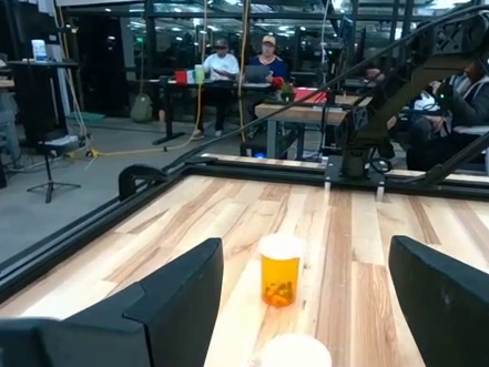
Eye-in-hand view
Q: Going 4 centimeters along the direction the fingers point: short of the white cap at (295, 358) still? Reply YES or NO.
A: YES
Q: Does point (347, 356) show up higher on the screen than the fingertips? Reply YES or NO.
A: NO
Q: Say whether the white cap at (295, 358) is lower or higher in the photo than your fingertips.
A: lower
